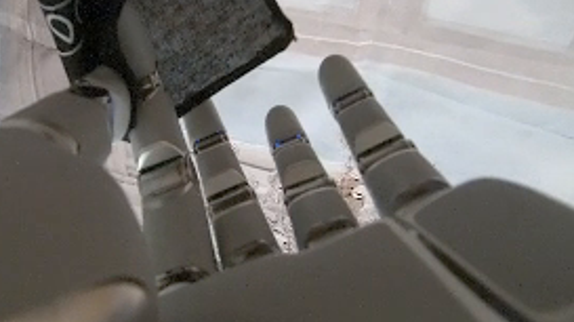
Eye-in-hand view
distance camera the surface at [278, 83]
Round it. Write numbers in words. thirty-five centimetres
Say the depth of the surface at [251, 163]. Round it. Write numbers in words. forty-one centimetres
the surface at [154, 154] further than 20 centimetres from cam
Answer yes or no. no
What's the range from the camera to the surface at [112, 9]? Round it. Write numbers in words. eleven centimetres
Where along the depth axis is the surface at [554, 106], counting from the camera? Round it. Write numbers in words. thirty-one centimetres
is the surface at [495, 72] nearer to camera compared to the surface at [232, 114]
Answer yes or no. yes
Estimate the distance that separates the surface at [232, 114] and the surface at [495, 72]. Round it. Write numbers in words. eighteen centimetres
